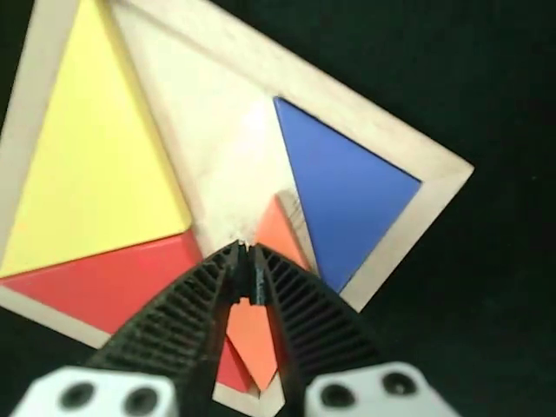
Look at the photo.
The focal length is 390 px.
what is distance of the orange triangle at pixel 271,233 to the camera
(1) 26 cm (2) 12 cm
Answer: (2) 12 cm
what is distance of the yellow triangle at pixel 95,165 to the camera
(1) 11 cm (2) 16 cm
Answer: (1) 11 cm
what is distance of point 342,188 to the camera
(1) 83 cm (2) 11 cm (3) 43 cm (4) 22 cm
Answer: (2) 11 cm
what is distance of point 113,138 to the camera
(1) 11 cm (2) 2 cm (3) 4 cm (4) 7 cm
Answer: (1) 11 cm
